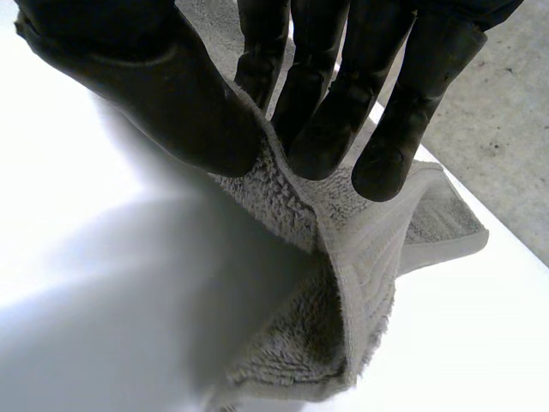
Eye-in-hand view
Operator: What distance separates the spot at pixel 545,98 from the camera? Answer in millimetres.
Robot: Around 496 mm
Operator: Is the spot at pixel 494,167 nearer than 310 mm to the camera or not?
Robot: No
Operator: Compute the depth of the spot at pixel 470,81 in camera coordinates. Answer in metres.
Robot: Around 0.553 m
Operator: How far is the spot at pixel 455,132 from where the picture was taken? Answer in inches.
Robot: Around 22.7 in
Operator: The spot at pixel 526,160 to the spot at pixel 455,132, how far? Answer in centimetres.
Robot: Around 11.2 cm
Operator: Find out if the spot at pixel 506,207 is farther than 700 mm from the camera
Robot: No
